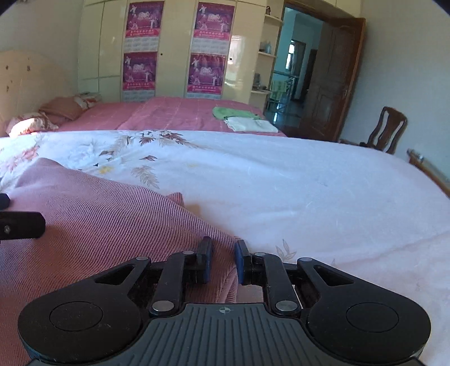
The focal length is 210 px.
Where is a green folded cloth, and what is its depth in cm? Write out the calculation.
Location: (233, 113)
Edges: (212, 112), (261, 117)
Size in the image = sqrt((261 - 212)**2 + (117 - 112)**2) = 49 px
Physical size ~ 32.7 cm
Depth = focal length * physical size / size in the image = 210 * 32.7 / 49 = 140.1 cm
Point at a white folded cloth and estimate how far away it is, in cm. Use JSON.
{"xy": [250, 124], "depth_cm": 117.1}
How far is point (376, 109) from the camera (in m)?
1.79
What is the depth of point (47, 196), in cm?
13.6
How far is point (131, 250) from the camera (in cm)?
11.3
